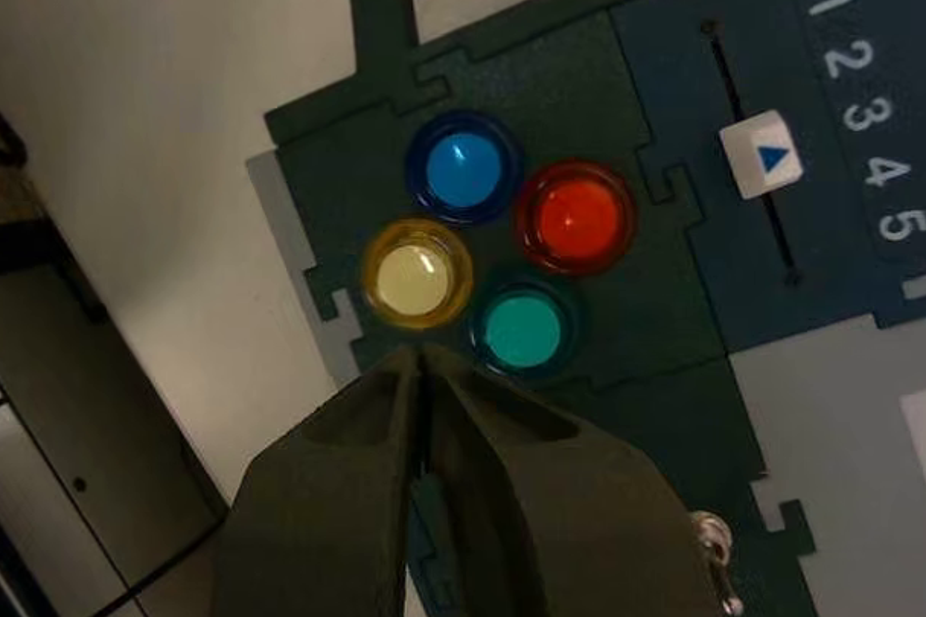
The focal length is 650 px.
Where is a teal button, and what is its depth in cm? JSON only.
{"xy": [523, 329], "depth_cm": 18.3}
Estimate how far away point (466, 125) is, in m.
0.183
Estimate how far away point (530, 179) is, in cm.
18.4
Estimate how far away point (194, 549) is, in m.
0.463
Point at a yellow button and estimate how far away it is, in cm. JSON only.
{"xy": [415, 279], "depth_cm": 19.0}
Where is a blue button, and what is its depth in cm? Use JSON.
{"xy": [463, 171], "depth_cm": 18.1}
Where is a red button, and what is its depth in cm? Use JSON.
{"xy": [577, 218], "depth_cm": 17.6}
